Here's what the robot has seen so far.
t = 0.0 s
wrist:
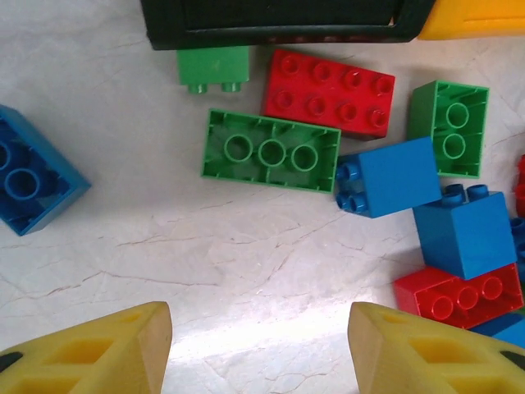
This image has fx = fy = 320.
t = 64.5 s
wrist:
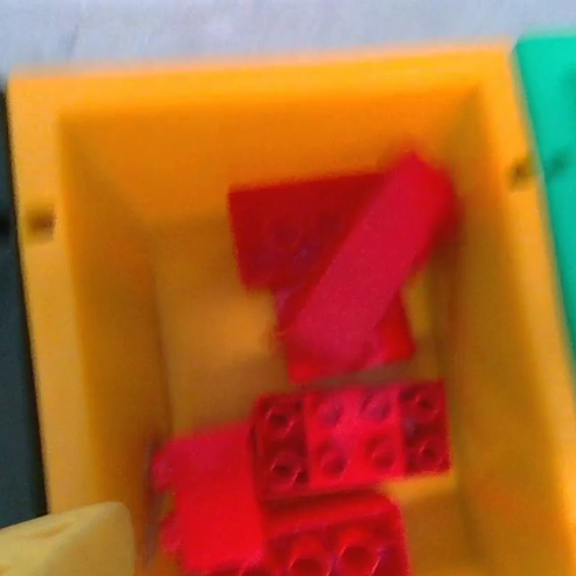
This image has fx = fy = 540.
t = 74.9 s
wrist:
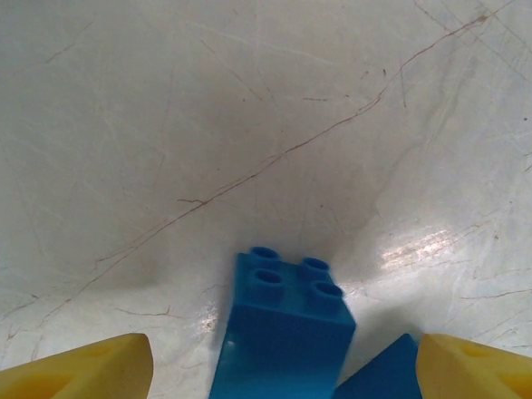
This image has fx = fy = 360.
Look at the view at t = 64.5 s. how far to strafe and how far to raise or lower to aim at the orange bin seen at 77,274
That's 2.4 in to the left and 1.3 in up.
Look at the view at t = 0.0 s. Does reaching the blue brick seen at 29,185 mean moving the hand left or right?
The blue brick seen at 29,185? left.
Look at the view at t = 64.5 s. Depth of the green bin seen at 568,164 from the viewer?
5.3 in or so.
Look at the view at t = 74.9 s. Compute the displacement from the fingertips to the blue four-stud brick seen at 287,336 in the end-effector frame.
You'd move 0.0 in to the right, 0.3 in up and 0.0 in back.
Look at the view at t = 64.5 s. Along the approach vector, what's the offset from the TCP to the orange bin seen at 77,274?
1.7 in ahead.
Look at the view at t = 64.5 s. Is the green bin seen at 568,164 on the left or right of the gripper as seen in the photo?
The answer is right.
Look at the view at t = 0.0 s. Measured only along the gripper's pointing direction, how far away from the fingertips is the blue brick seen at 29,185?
Close to 2.5 in.
